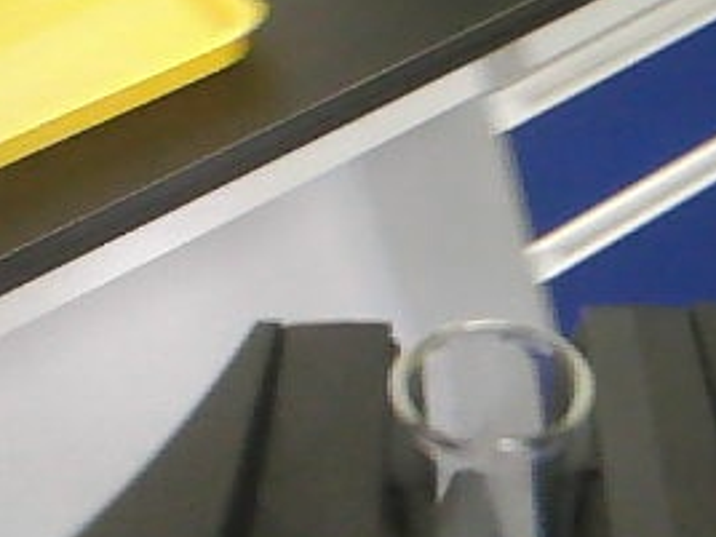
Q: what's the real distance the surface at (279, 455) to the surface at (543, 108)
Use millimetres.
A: It's about 862 mm.
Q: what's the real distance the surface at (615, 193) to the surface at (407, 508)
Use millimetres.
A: It's about 942 mm.
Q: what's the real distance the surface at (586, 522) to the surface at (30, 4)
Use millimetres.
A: It's about 1004 mm.
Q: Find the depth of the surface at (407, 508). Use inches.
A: 4.2 in, roughly.
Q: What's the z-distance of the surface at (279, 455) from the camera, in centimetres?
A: Depth: 10.8 cm.
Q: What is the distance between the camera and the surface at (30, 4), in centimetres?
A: The surface at (30, 4) sits about 104.1 cm away.
